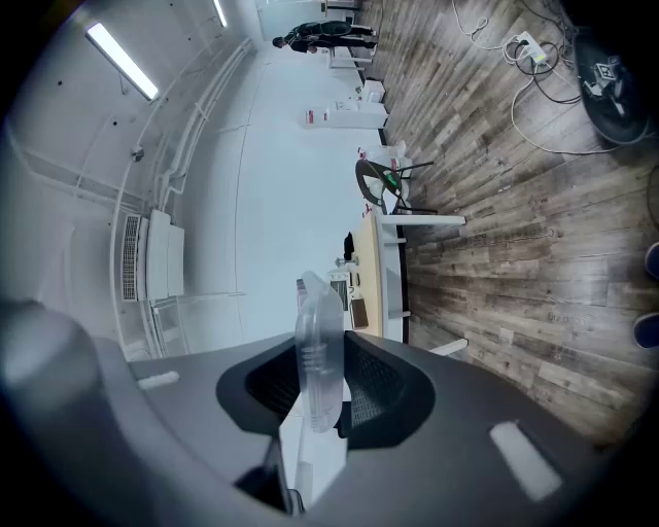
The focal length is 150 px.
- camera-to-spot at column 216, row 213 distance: 1.75 m
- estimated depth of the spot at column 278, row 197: 1.79 m
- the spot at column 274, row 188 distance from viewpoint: 1.79 m
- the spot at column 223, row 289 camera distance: 1.71 m
